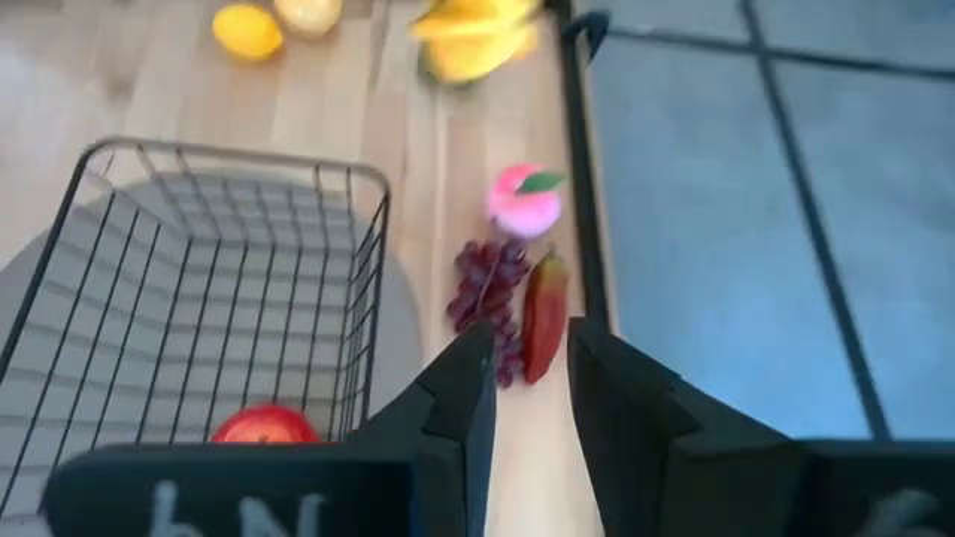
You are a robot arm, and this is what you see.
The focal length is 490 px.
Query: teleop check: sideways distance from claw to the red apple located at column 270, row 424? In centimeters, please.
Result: Left by 16.3 cm.
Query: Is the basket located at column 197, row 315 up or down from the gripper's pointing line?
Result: Down.
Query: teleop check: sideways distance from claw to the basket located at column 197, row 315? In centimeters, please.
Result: Left by 26.5 cm.
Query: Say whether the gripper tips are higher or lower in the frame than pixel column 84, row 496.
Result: Higher.
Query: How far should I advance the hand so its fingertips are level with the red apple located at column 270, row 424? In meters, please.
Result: 0.198 m.
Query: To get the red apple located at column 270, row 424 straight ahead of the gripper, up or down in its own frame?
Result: Down.
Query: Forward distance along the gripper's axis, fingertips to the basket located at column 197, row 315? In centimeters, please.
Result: 29.9 cm.
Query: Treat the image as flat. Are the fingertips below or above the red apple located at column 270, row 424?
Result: Above.
